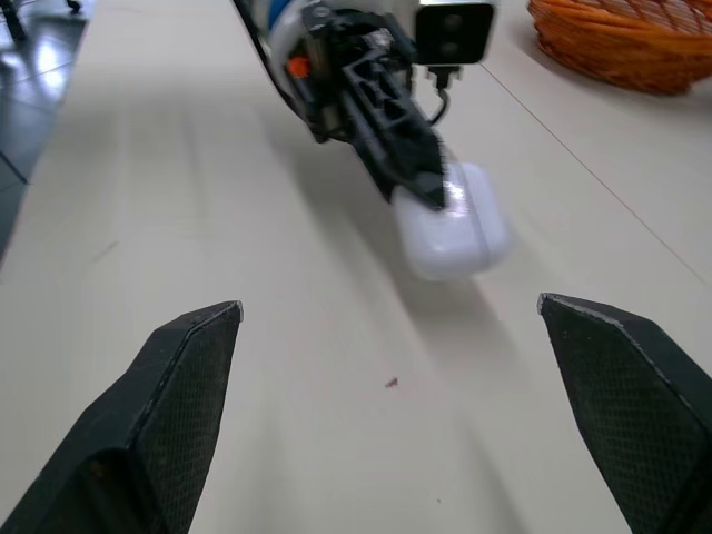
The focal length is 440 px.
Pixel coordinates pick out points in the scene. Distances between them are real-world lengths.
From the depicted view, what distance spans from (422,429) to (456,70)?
190 mm

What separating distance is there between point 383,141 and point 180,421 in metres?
0.17

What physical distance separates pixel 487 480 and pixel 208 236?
0.627 ft

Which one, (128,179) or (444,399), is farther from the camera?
(128,179)

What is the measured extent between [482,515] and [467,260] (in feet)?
0.34

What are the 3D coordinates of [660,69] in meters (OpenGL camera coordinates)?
(0.312, 0.204, -0.438)

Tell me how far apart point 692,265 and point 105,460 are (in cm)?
34.0

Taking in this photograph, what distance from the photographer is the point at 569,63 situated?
488mm

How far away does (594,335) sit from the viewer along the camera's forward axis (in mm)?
81

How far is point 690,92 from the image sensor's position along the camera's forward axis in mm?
494

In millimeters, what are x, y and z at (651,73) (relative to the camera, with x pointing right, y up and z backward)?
(308, 202, -445)

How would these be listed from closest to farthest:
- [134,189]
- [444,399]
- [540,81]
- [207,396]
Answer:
[207,396], [444,399], [134,189], [540,81]

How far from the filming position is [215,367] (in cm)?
8.6

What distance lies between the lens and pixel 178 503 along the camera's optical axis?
6.8 cm

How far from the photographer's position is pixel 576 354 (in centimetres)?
8.8

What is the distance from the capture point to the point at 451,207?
19.6 cm

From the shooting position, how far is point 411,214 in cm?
19.9

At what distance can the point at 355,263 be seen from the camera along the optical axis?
0.25 m

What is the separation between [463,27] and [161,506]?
0.773 ft

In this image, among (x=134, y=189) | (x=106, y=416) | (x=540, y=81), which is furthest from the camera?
(x=540, y=81)

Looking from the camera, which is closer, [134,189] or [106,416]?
[106,416]

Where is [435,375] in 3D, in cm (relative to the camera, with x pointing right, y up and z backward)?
(3.7, -5.2, -20.5)

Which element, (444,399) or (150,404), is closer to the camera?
(150,404)
